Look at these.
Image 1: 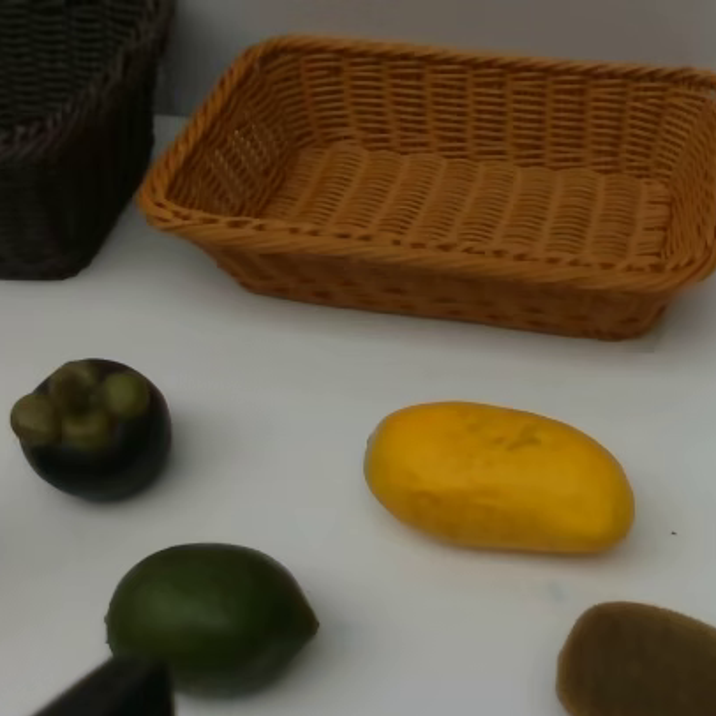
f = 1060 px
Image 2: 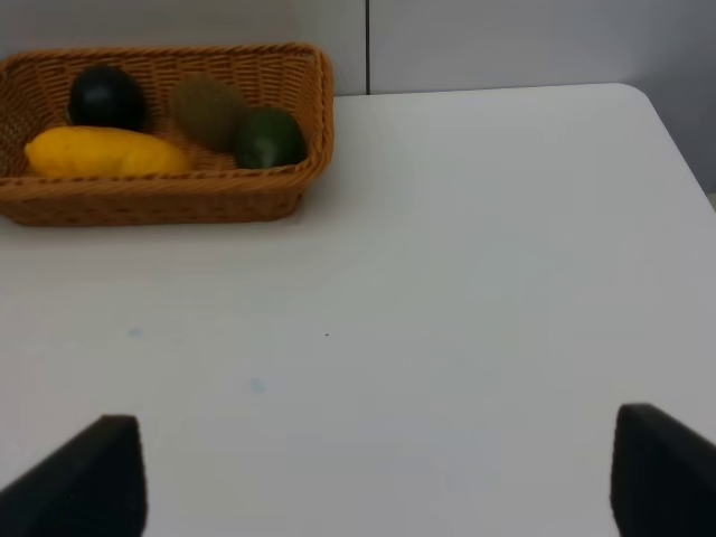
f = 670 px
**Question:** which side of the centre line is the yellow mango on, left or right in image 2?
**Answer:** left

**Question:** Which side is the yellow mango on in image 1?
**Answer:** right

